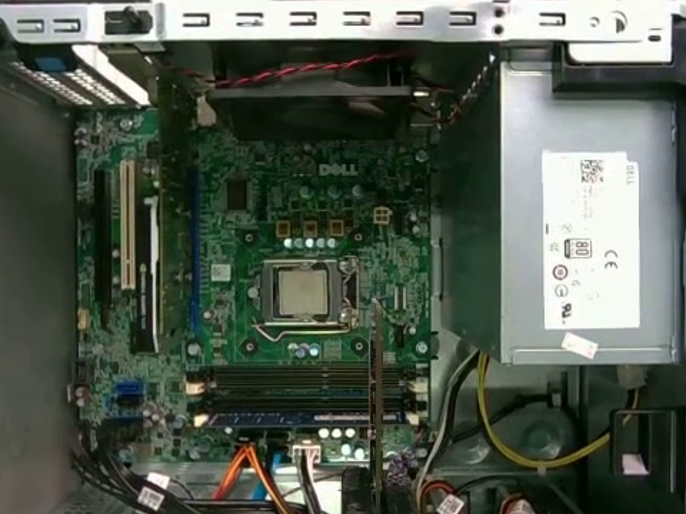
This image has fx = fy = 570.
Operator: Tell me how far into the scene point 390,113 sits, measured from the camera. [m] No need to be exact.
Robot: I'd say 0.29 metres.
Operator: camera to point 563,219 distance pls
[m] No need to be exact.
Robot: Estimated at 0.25 metres.
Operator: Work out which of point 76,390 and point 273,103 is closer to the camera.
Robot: It's point 273,103.
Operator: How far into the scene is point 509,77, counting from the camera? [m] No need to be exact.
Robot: I'd estimate 0.25 metres.
